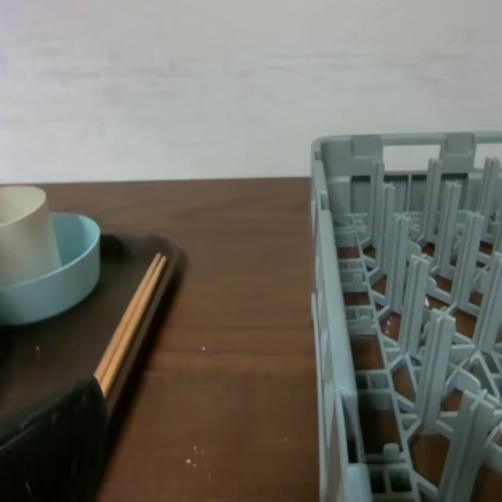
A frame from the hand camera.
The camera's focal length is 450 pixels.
**Splitting the image down the middle and listing items per half, on which half's list, left or right, does the white cup not appear?**
right

**Compared with the spot now at the image centre, does the white cup slip out of the picture later or earlier when the camera turns right?**
earlier

